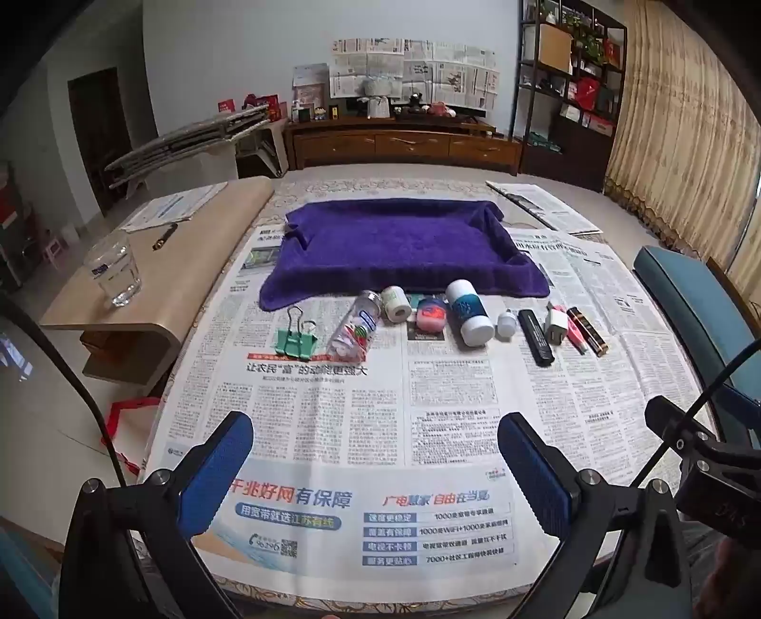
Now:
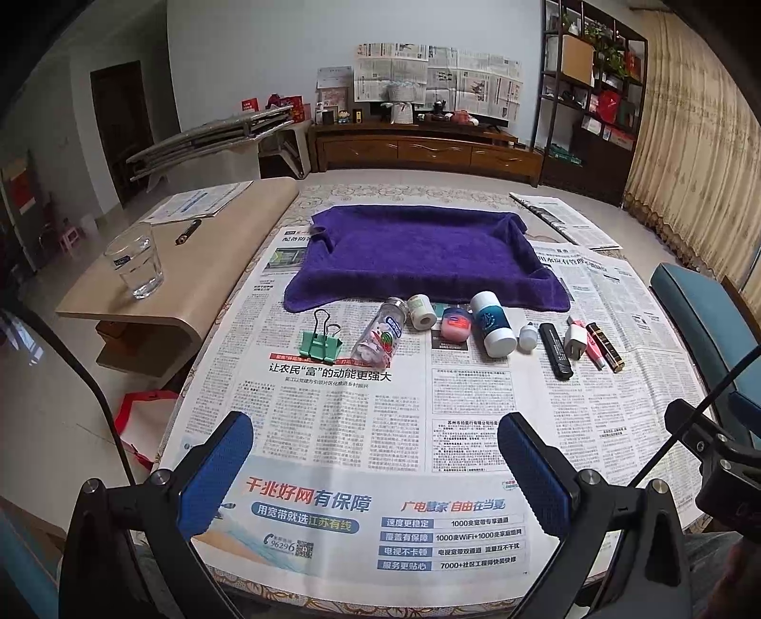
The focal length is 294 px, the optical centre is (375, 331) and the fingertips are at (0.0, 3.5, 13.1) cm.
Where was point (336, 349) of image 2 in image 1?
[311, 346]
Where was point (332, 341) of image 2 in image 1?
[307, 338]
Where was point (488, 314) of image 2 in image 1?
[463, 303]
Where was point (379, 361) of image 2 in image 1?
[354, 355]
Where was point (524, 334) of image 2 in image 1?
[502, 322]
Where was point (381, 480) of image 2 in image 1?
[361, 475]
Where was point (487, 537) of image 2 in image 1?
[473, 529]
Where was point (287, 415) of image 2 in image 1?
[265, 415]
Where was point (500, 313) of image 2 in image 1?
[476, 301]
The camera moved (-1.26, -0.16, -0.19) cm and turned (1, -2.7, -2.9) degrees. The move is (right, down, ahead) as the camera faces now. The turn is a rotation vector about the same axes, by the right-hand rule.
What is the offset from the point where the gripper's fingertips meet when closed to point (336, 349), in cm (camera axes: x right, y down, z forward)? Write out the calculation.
In image 1: (311, 346)
Lens distortion: too large to triangulate
Estimated depth ≈ 30.8 cm
Right of the camera = (x - centre x) · depth / focal length = (336 - 375) · 30.8 / 294 = -4.1 cm
Down from the camera = (y - centre y) · depth / focal length = (349 - 331) · 30.8 / 294 = 1.9 cm
From the fingertips = (right, down, depth) - fingertips = (-4.1, 1.9, 30.8) - (0.0, 3.5, 13.1) = (-4.1, -1.6, 17.7) cm
Would closing now pinch that exact spot? no
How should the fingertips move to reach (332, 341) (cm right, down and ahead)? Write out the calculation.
In image 1: (307, 338)
Lens distortion: too large to triangulate
Estimated depth ≈ 30.7 cm
Right of the camera = (x - centre x) · depth / focal length = (332 - 375) · 30.7 / 294 = -4.5 cm
Down from the camera = (y - centre y) · depth / focal length = (341 - 331) · 30.7 / 294 = 1.0 cm
From the fingertips = (right, down, depth) - fingertips = (-4.5, 1.0, 30.7) - (0.0, 3.5, 13.1) = (-4.5, -2.5, 17.6) cm
Would closing now pinch that exact spot? no
